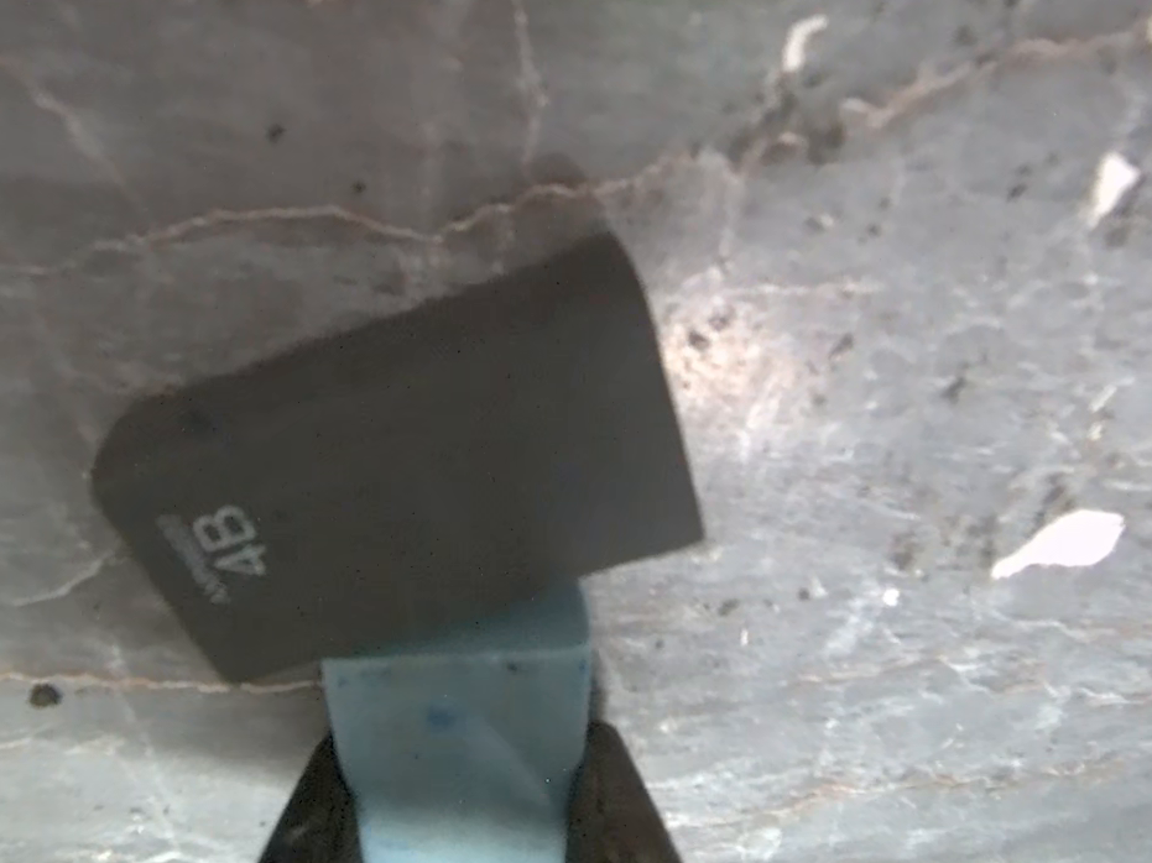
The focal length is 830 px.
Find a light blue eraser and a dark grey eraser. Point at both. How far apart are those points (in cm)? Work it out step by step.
Light blue eraser: pixel (459, 704), depth ≈ 7.6 cm
Dark grey eraser: pixel (400, 460), depth ≈ 6.3 cm
Gap across the image ≈ 2.4 cm
Depth gap = 7.6 − 6.3 = 1.3 cm
Total distance = √(gap across the image² + depth gap²) = √(2.4² + 1.3²) = 2.7 cm
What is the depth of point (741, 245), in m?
0.067
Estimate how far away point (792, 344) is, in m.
0.071
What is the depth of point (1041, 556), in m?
0.086
